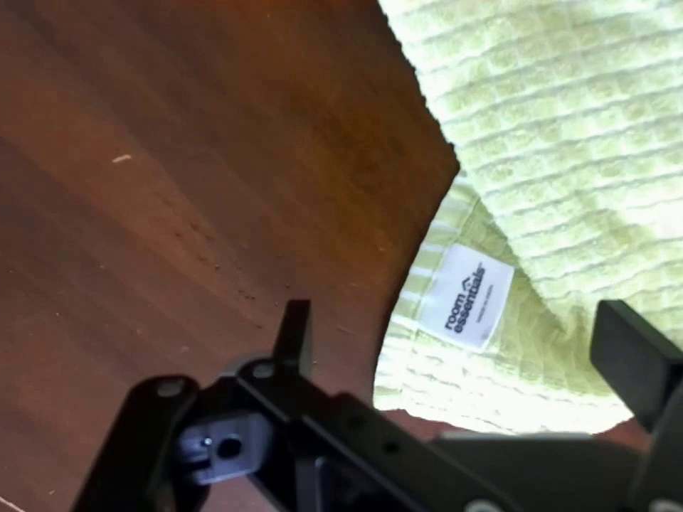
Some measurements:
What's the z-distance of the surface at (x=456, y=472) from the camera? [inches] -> 3.0 inches.
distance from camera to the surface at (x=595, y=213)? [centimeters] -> 18.2 centimeters.
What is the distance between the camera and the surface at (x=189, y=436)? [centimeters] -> 10.2 centimeters.
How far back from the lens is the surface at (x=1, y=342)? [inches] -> 8.2 inches.
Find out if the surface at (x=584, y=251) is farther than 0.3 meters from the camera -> No.
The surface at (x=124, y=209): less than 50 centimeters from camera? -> Yes.
